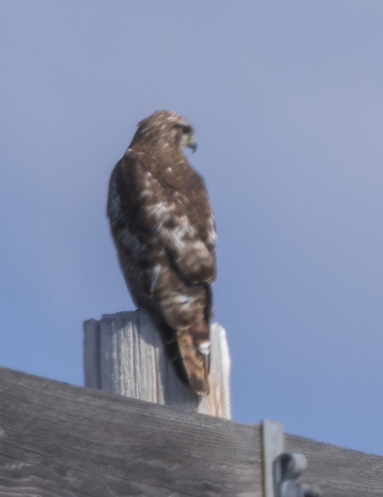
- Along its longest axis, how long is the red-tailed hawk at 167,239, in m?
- approximately 0.47 metres
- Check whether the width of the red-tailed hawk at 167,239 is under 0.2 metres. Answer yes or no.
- yes
